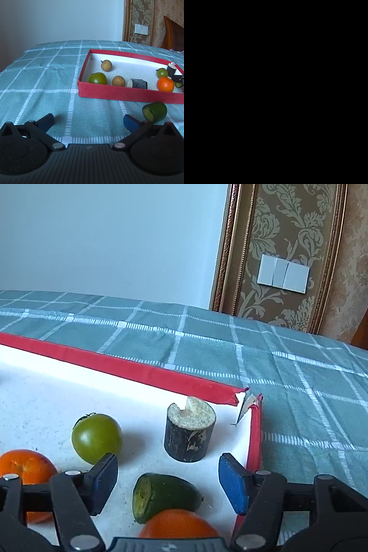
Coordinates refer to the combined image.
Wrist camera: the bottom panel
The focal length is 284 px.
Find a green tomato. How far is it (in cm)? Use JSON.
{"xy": [95, 437], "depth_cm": 17.5}
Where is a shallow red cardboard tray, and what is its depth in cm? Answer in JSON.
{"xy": [110, 362], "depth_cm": 25.6}
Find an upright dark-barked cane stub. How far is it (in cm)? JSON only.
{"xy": [189, 432], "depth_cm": 18.5}
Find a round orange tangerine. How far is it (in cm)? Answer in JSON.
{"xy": [179, 524], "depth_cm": 11.5}
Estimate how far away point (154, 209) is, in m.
0.675
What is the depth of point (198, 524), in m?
0.116
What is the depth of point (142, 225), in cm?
69.7
